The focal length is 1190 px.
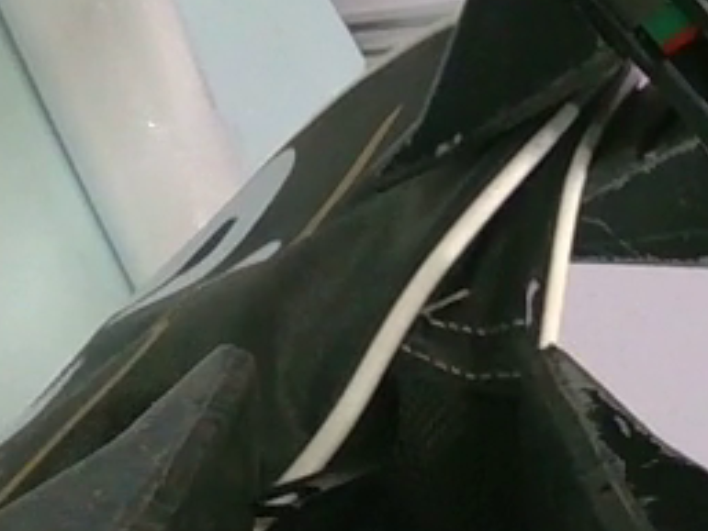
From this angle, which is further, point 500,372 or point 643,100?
point 643,100

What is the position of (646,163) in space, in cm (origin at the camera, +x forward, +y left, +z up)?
(16.6, -4.1, 1.4)

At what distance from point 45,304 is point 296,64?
317 mm

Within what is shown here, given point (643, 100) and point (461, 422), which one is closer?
point (461, 422)

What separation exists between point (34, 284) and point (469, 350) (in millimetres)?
372

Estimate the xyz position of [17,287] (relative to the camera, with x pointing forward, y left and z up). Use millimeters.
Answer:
(486, 136, -9)

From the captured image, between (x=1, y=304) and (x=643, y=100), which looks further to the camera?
(x=1, y=304)

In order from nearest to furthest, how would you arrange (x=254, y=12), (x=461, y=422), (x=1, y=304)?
(x=461, y=422), (x=1, y=304), (x=254, y=12)

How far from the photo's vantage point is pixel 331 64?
0.83m

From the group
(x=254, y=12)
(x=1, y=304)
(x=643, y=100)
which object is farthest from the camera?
(x=254, y=12)

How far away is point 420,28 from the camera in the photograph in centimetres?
91.7

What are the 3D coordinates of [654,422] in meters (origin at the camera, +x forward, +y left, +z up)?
(0.736, -0.187, -0.097)

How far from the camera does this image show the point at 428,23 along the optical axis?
91.6cm

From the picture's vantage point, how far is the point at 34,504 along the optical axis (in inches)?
3.73

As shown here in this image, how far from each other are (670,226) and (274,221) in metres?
0.07

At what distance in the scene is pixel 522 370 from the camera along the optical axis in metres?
0.14

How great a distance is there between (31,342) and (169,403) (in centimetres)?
39.2

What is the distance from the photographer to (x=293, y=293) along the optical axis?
0.17 meters

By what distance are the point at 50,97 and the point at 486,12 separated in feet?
1.17

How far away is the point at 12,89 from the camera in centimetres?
48.7

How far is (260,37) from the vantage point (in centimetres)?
72.2

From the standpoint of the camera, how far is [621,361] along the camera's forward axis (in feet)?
2.49

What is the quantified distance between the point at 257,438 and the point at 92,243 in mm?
413
